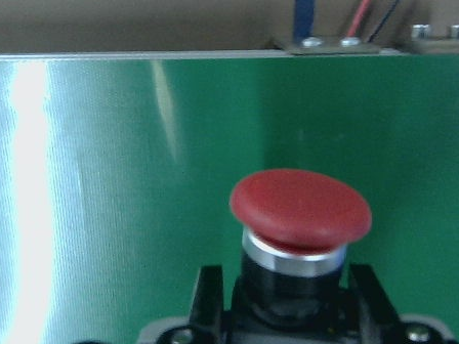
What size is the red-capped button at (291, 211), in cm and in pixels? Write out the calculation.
Actual size ~ 4.2 cm
Endpoints: (233, 211), (370, 211)
Size in the image = 370 - 233 = 137 px
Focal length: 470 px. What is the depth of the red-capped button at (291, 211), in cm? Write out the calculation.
Distance = focal length * actual size / size in the image = 470 * 4.2 / 137 = 14.4 cm
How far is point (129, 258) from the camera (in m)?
0.197
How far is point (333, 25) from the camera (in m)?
0.285
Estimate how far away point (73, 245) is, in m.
0.196
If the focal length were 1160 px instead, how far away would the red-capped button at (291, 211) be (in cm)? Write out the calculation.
Distance = focal length * actual size / size in the image = 1160 * 4.2 / 137 = 35.6 cm
